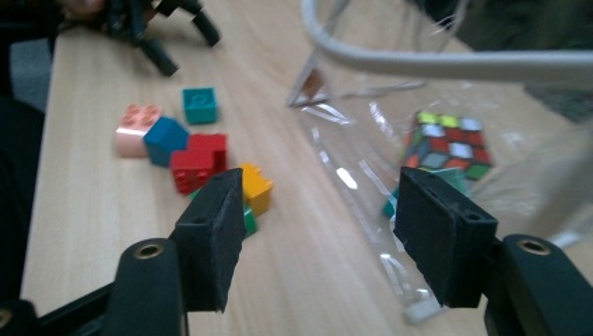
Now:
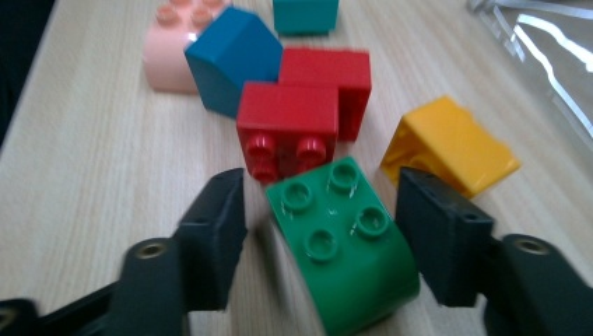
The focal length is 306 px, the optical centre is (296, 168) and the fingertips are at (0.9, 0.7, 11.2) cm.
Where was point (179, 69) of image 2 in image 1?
[136, 146]
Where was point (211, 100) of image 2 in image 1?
[157, 159]
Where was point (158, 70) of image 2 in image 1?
[125, 147]
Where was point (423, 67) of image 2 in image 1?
[262, 137]
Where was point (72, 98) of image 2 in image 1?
[71, 164]
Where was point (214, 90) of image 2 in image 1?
[158, 155]
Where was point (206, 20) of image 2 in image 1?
[148, 121]
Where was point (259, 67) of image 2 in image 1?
[178, 144]
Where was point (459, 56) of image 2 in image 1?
[280, 130]
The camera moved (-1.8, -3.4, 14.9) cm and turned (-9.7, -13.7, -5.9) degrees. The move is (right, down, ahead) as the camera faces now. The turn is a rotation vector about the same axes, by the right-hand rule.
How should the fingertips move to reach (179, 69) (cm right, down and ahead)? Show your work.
Same point in image 1: (136, 146)
Lens distortion: small
Without the rotation = (136, 146) rotated by (9.7, 13.7, 5.9) degrees = (222, 85)
Parallax in x = 222 - 179 = 43 px
Pixels from centre = 222 - 296 = -74 px
Depth = (focal length * move right - pixels from centre * move ahead) / parallax = (306 * (-1.8) - (-74) * 14.9) / 43 = (-550.8 - (-1102.6)) / 43 = 551.8 / 43 = 12.8 cm
Right of the camera = (x - centre x) * depth / focal length = (179 - 296) * 12.8 / 306 = -4.9 cm
Down from the camera = (y - centre y) * depth / focal length = (69 - 168) * 12.8 / 306 = -4.1 cm
Offset = (right, down, depth) - fingertips = (-4.9, -4.1, 12.8) - (0.9, 0.7, 11.2) = (-5.8, -4.8, 1.6) cm
Would closing now pinch that exact spot? no
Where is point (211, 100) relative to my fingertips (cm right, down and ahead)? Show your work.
Same point in image 1: (157, 159)
Lens distortion: small, but there's too little parallax to triangulate reliably
Estimated depth ≈ 12.9 cm
Right of the camera = (x - centre x) * depth / focal length = (211 - 296) * 12.9 / 306 = -3.6 cm
Down from the camera = (y - centre y) * depth / focal length = (100 - 168) * 12.9 / 306 = -2.9 cm
Offset = (right, down, depth) - fingertips = (-3.6, -2.9, 12.9) - (0.9, 0.7, 11.2) = (-4.5, -3.6, 1.7) cm
Would closing now pinch that exact spot? no
